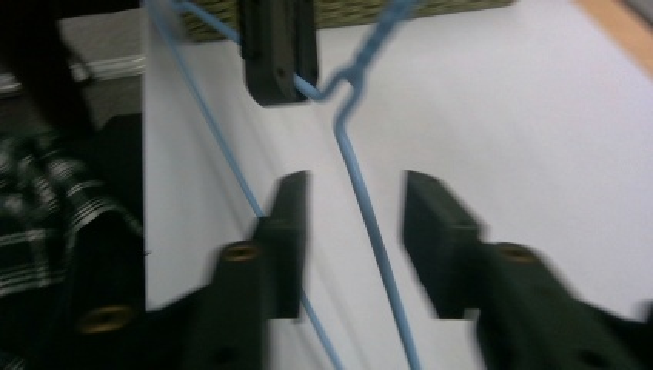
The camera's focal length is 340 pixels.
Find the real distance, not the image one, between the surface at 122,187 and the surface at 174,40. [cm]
15.4
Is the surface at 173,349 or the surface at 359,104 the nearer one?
surface at 173,349
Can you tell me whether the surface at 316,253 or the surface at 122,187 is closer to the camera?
surface at 316,253
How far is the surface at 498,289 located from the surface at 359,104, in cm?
26.4
